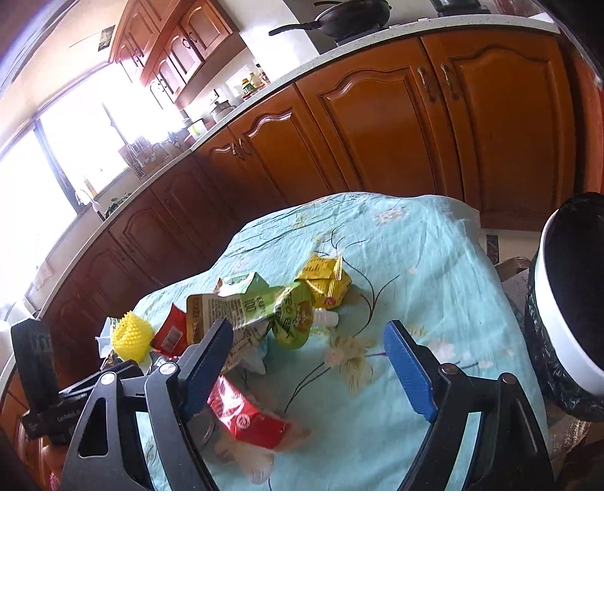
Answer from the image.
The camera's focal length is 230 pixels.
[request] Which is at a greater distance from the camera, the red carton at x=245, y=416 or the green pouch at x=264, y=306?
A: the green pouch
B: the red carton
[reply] A: the green pouch
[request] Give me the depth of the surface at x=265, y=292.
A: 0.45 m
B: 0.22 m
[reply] B: 0.22 m
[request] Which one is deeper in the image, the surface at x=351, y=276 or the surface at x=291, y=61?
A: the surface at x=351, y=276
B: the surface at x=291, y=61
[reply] B: the surface at x=291, y=61
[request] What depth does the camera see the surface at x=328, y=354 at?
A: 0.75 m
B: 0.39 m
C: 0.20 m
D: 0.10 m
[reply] C: 0.20 m
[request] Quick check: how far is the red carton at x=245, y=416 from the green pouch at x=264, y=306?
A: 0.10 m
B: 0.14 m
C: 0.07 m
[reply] A: 0.10 m
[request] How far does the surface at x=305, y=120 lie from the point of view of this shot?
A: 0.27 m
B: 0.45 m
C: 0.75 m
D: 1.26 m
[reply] C: 0.75 m
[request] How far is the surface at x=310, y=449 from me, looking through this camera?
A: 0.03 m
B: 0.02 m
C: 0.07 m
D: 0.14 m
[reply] D: 0.14 m
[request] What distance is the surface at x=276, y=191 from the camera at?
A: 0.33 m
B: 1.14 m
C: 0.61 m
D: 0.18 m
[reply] B: 1.14 m
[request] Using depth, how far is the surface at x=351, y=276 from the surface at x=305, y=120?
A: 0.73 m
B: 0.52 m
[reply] A: 0.73 m
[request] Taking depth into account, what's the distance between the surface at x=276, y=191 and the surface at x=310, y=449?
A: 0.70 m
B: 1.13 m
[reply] B: 1.13 m
